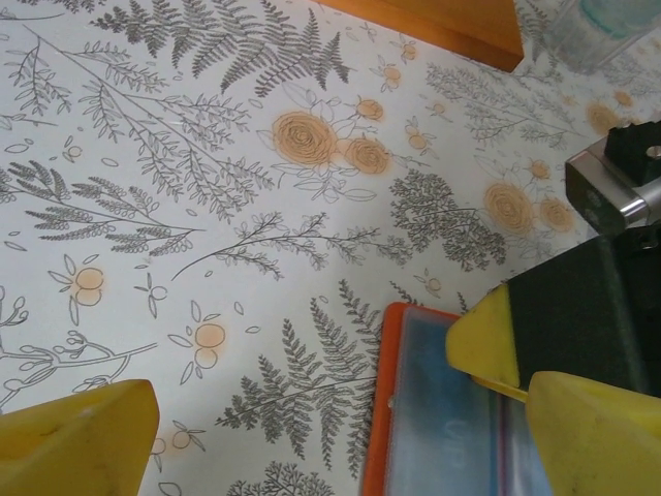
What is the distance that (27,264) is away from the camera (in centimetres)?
17.1

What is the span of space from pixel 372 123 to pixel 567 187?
12.7 centimetres

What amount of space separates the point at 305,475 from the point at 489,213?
0.637 feet

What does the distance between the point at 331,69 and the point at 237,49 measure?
64 mm

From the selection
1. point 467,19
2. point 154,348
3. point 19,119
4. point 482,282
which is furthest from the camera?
point 467,19

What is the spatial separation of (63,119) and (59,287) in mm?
90

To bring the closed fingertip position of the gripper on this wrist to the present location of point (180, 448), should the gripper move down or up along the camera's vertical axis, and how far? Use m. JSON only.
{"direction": "down", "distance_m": 0.047}

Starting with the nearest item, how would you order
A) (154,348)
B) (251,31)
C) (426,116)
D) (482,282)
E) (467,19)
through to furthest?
(154,348)
(482,282)
(251,31)
(426,116)
(467,19)

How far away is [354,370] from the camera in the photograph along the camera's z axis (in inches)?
7.77

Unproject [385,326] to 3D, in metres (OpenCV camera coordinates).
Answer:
(0.027, 0.040, 0.208)

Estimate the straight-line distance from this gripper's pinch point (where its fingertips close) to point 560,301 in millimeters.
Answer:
82

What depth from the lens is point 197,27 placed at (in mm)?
254

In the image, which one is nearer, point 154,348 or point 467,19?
point 154,348

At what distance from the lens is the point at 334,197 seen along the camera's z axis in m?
0.23

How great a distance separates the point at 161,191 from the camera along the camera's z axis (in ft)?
0.67

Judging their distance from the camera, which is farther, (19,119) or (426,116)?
(426,116)

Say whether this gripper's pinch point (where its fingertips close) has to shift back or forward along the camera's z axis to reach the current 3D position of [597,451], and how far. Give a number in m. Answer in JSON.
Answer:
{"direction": "back", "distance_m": 0.024}

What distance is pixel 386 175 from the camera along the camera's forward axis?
0.25 m

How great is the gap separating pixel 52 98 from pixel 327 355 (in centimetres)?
19.2

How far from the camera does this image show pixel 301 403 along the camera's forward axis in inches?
7.22

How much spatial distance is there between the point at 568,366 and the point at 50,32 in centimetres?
29.3

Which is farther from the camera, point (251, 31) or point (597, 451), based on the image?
point (251, 31)

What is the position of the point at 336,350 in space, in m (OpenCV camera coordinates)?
(0.001, 0.050, 0.198)

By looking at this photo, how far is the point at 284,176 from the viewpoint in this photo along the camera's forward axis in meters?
0.23

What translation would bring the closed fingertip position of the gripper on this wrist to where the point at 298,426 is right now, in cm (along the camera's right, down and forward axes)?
(-1.7, 4.5, 8.6)

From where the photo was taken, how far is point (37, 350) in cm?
16.0

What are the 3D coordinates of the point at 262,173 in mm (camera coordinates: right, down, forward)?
(-40, -42, 226)
